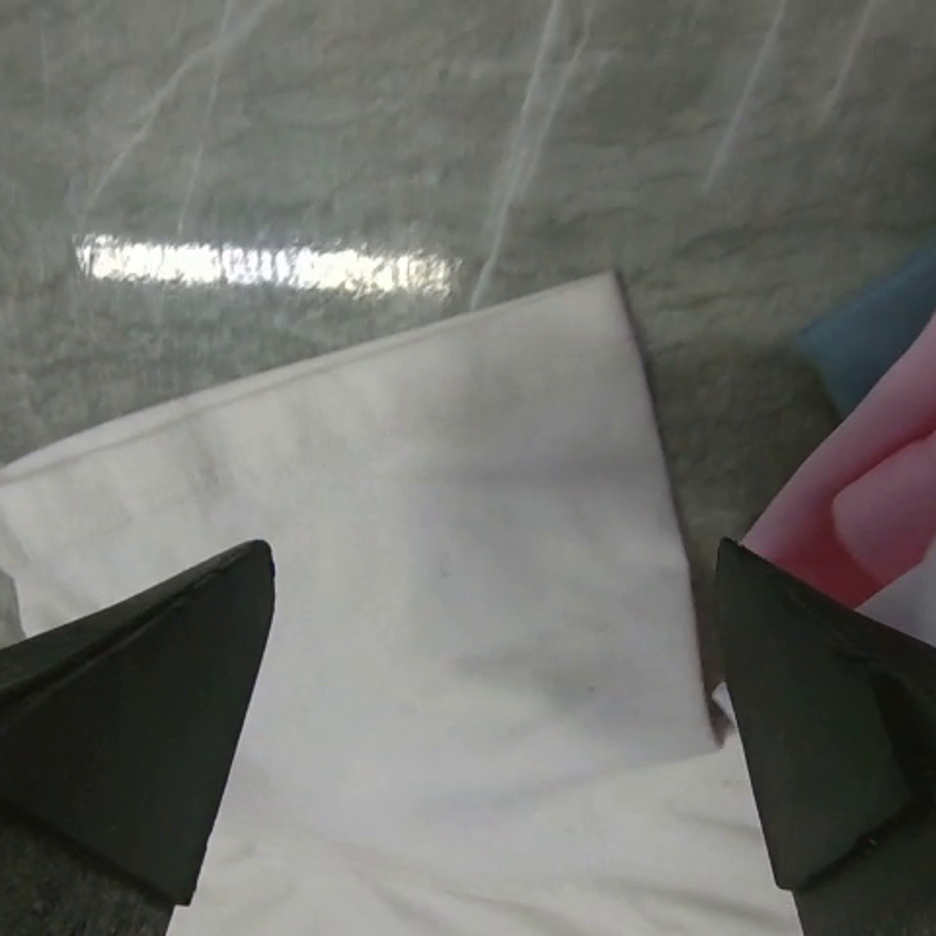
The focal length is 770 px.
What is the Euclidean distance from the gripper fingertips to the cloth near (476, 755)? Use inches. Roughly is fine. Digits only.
4
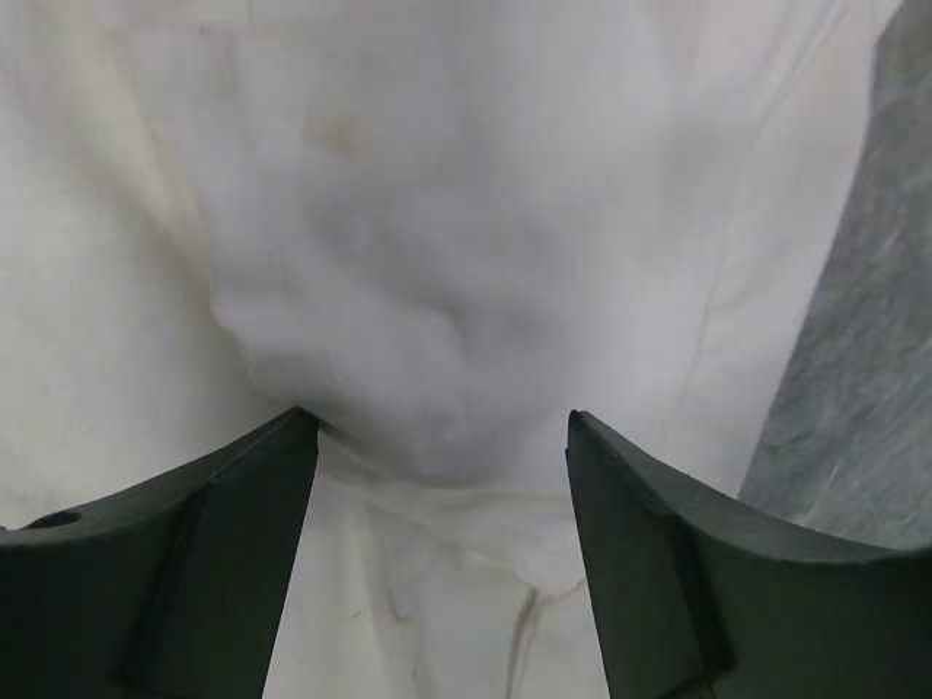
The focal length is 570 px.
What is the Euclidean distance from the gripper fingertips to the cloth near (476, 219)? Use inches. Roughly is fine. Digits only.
2
